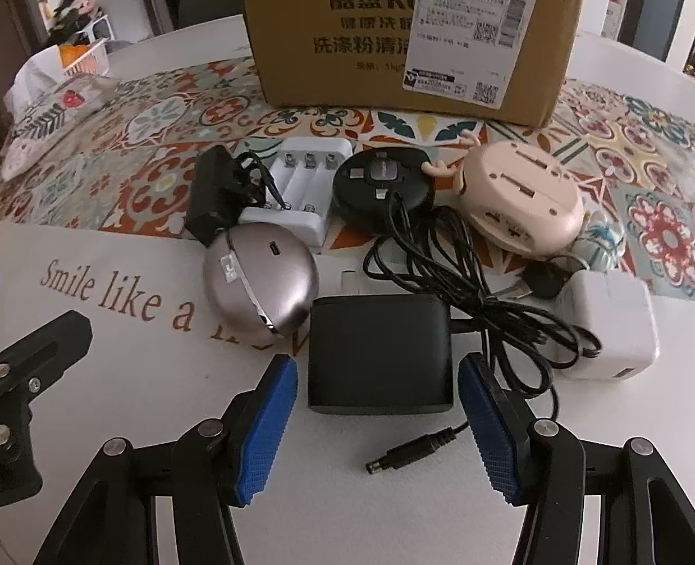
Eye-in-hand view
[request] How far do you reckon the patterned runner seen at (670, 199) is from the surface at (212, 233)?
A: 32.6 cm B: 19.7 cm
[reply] A
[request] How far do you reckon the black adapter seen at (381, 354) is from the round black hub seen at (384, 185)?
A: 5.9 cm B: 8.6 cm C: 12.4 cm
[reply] B
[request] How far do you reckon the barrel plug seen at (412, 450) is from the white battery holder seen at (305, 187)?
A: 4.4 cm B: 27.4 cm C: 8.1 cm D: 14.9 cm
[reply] D
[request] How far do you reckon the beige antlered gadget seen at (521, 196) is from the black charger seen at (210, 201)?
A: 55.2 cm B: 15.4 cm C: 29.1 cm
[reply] B
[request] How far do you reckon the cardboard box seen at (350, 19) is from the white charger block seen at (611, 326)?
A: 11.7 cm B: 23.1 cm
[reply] B
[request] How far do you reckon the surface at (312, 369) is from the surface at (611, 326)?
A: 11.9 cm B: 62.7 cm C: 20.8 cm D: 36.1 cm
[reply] A
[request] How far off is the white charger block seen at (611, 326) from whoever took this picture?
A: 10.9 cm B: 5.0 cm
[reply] A
